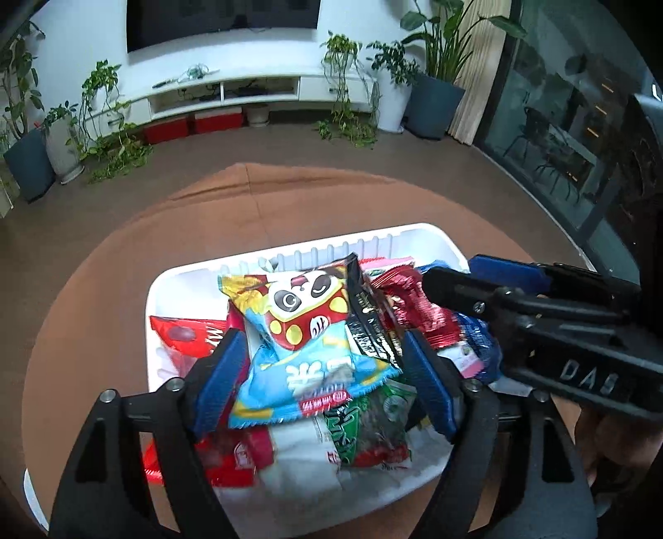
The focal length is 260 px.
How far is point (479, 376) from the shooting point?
0.13 meters

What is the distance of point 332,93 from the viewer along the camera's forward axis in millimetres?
1608

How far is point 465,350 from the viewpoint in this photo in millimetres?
147

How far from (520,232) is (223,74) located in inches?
85.14

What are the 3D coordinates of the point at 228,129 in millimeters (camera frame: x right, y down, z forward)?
(-701, -1015, 1567)

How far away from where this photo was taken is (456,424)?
2.29 inches

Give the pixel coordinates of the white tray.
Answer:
(199,270)

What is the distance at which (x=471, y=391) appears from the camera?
0.07m

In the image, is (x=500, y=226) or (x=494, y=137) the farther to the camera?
(x=494, y=137)

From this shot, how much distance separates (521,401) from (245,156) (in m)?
1.53

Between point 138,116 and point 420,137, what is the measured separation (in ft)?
7.39

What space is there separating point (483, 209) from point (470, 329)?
61.00 inches

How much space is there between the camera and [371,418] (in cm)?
12.1

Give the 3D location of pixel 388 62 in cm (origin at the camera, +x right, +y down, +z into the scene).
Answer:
(49.2, -159.9, 145.9)

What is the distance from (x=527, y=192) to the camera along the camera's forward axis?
1.79 metres

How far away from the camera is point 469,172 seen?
5.547 ft

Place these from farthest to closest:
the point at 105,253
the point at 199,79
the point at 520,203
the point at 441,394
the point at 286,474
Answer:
the point at 520,203 > the point at 199,79 > the point at 105,253 > the point at 286,474 > the point at 441,394

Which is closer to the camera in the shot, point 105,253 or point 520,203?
point 105,253
